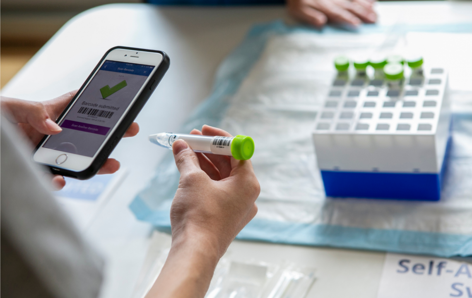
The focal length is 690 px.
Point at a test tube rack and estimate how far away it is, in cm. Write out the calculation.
Pixel: (384, 137)
Edges: (318, 166), (448, 109)
Span in the image = sqrt((448 - 318)^2 + (166 - 109)^2) = 142 px
Actual span: about 16.1 cm
Distance from the camera = focal length * actual span / span in the image = 690 * 16.1 / 142 = 78.2 cm
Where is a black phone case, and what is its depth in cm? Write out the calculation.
Pixel: (121, 125)
Edges: (68, 176), (164, 53)
Span in the image = sqrt((164 - 68)^2 + (176 - 53)^2) = 156 px
Actual span: about 13.1 cm
Distance from the camera = focal length * actual span / span in the image = 690 * 13.1 / 156 = 57.9 cm
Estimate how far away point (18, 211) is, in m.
0.48
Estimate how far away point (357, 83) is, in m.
0.84
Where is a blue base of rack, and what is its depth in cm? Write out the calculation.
Pixel: (385, 184)
Edges: (324, 186), (441, 182)
Span in the image = sqrt((441 - 324)^2 + (186 - 182)^2) = 117 px
Actual span: about 13.5 cm
Distance from the camera = focal length * actual span / span in the image = 690 * 13.5 / 117 = 79.6 cm
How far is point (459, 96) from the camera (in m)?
0.91
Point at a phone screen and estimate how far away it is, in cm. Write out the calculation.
Pixel: (99, 108)
Edges: (62, 150), (137, 63)
Span in the image = sqrt((137 - 62)^2 + (150 - 63)^2) = 115 px
Actual span: about 9.8 cm
Distance from the camera = focal length * actual span / span in the image = 690 * 9.8 / 115 = 58.8 cm
